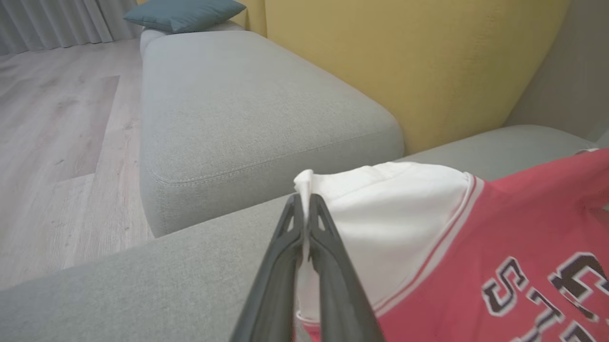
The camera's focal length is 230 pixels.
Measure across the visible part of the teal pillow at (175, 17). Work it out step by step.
Physical size ≈ 57.3 cm
Endpoints: (124, 17), (232, 17)
Size in pixels = 232 − 124 = 108 px
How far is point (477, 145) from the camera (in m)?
0.417
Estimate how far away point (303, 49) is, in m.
0.926
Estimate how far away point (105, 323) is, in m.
0.179
